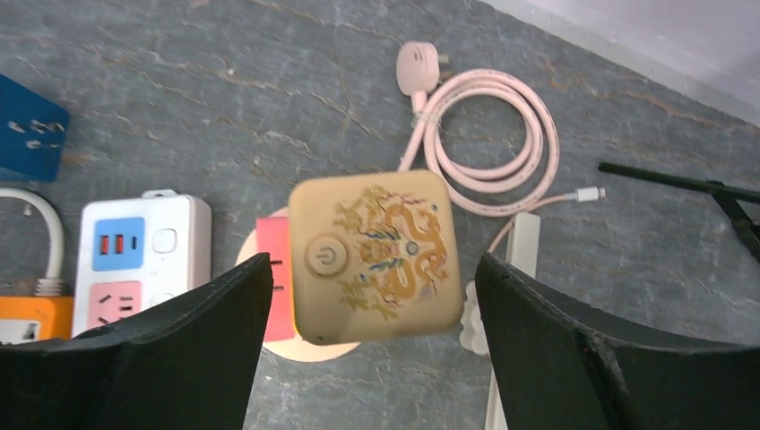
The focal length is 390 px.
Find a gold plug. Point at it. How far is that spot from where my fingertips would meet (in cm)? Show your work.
Where the fingertips would meet: pixel (373, 260), depth ≈ 15.0 cm
Gold plug: pixel (375, 256), depth ≈ 12.8 cm
Ahead = object depth − fingertip depth = 12.8 − 15.0 = -2.2 cm
Right of the fingertips ≈ 0.1 cm
Down from the fingertips ≈ -0.3 cm
Straight-line distance = √(ahead² + right² + down²) = √((-2.2)² + 0.1² + (-0.3)²) = 2.2 cm
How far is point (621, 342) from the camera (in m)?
0.067
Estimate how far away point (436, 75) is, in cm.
27.0
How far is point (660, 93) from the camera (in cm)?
29.0
